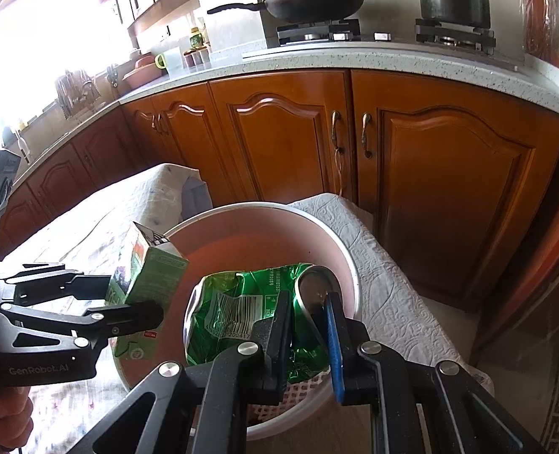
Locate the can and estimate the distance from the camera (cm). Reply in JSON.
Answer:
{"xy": [237, 305], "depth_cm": 12.8}

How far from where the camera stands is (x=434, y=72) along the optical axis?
1.057 ft

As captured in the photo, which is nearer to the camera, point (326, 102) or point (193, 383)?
point (193, 383)

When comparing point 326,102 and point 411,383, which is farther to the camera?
point 326,102

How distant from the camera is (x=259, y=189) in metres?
0.93

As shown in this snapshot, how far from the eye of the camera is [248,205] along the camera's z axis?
9.73 inches

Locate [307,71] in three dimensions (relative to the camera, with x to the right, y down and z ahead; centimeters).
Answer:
(5.4, -34.2, 49.2)

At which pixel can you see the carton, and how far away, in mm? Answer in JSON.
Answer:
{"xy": [153, 275], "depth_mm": 146}

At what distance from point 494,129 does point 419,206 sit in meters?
0.27

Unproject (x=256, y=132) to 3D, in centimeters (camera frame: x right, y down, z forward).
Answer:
(-7.3, -28.1, 73.4)

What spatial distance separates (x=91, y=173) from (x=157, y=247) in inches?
59.16

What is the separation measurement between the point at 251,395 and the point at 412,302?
0.39 metres

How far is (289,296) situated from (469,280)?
28.98 inches

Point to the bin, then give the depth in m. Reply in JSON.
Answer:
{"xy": [258, 229], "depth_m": 0.261}

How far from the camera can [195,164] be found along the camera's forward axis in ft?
3.58

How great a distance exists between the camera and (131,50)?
5.014 feet

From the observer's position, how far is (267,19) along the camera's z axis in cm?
74.5

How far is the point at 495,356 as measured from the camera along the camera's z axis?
0.54 meters

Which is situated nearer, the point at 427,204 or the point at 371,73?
the point at 371,73

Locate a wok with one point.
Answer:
(313, 2)

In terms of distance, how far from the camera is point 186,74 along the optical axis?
0.80m
